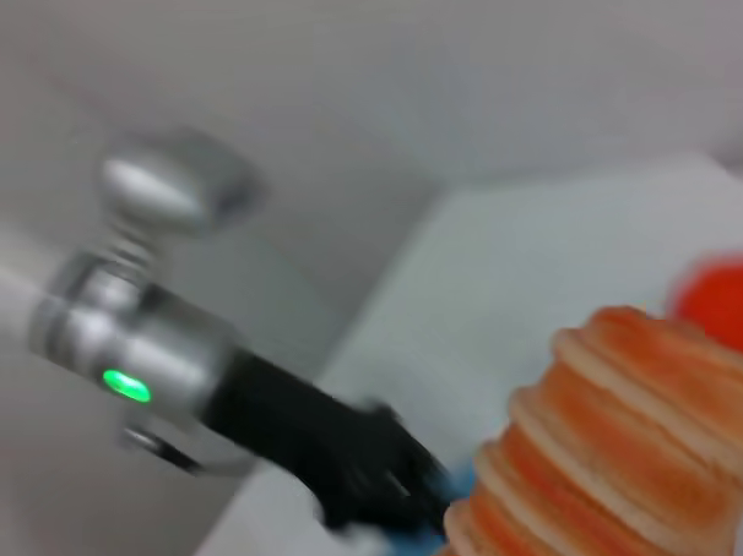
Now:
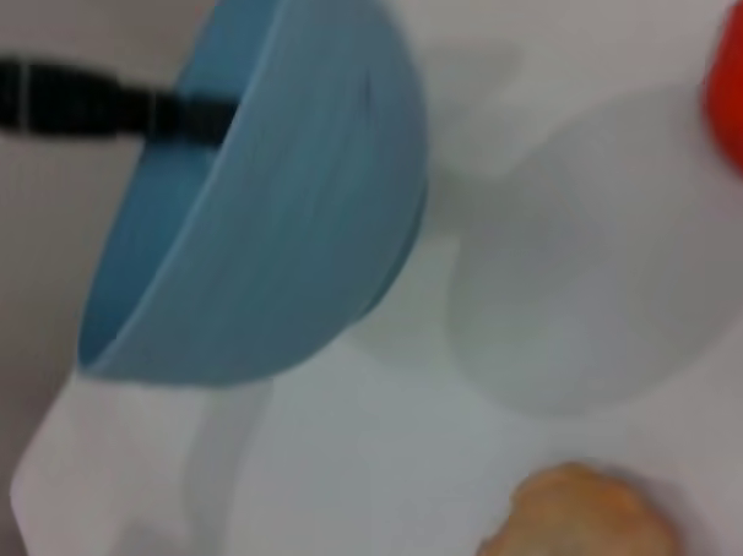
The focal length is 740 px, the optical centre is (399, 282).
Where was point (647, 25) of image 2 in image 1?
[672, 298]
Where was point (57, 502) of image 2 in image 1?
out of view
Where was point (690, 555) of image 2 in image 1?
out of view
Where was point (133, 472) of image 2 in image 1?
out of view
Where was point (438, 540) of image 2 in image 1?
out of view
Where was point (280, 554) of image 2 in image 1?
out of view
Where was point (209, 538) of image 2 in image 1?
out of view
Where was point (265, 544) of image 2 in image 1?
out of view
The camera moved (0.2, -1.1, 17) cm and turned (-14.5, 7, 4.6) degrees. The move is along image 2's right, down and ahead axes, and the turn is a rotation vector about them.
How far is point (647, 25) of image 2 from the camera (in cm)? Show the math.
Same point in image 1: (672, 298)
Lens distortion: small
Corrected for the turn = (672, 298) rotated by (14.5, -7, -4.6) degrees = (572, 92)
Disparity in x = 572 − 647 = -75 px
Pixels from centre = 572 − 399 = 173 px
Depth = (focal length × move right − pixels from centre × move ahead) ÷ disparity = (740 × 0.2 − 173 × 17) ÷ (-75) = (148 − 2941) ÷ (-75) = -2793 ÷ (-75) = 37.2 cm
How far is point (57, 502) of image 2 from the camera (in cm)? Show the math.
Same point in image 1: out of view, so can't triangulate
Estimated depth ≈ 57.3 cm
